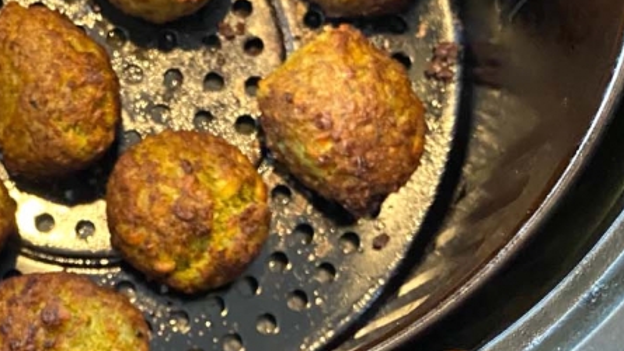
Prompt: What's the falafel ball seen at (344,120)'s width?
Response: I'd estimate 1.5 inches.

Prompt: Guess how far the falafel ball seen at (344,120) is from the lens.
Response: The falafel ball seen at (344,120) sits about 14.4 inches away.

